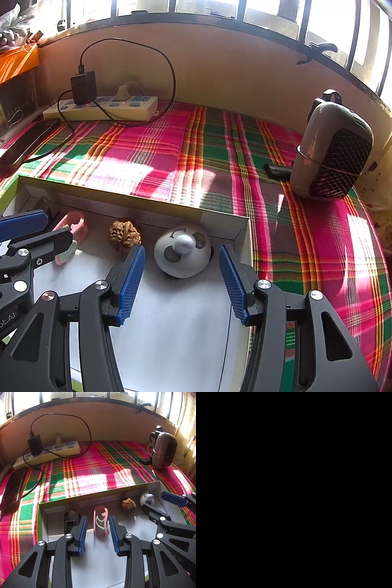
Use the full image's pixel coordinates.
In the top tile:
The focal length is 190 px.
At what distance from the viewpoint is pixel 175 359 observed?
3.61 inches

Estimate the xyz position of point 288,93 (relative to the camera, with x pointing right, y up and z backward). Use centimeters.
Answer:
(21.4, 23.1, -33.6)

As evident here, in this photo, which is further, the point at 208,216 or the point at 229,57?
the point at 229,57

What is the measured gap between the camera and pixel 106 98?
0.321 m

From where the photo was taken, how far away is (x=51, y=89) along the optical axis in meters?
0.349

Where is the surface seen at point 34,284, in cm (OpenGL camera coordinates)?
(-13.8, -7.7, -10.0)

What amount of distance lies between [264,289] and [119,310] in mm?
65

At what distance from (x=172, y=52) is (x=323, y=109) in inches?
12.70

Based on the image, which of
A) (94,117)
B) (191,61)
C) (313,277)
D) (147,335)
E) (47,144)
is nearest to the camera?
(147,335)

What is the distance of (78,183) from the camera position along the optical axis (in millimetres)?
182

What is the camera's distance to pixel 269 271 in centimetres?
15.1

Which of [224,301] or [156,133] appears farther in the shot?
[156,133]

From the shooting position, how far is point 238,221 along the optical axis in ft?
0.476

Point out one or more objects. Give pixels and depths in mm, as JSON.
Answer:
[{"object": "walnut", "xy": [124, 235], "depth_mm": 127}, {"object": "panda-faced dome", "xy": [182, 250], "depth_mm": 130}]

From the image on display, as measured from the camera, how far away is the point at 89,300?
0.059 metres

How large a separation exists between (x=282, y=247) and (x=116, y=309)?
0.163m

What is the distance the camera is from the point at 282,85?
32.6 cm

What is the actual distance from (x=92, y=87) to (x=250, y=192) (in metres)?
0.359
